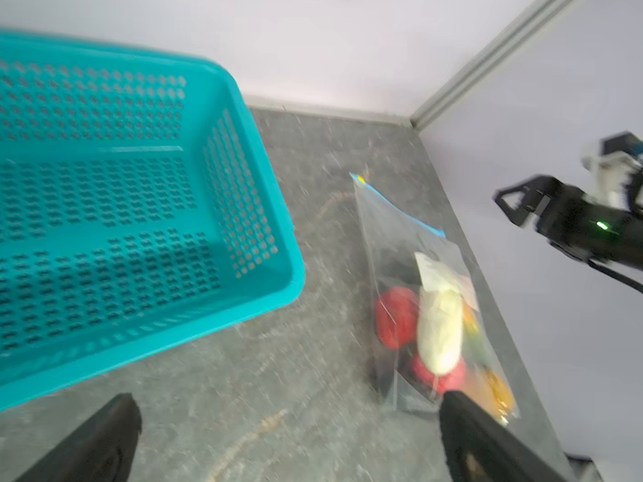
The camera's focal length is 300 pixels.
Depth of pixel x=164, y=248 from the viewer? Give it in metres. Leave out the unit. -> 0.319
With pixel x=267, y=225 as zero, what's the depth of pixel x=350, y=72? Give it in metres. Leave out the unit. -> 0.258
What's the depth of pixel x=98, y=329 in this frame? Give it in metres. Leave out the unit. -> 0.258
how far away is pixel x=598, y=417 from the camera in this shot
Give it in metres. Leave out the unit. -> 0.607
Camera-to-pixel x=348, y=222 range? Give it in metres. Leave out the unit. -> 0.505
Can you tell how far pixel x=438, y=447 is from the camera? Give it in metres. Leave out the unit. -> 0.442
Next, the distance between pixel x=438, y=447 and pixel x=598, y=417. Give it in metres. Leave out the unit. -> 0.367
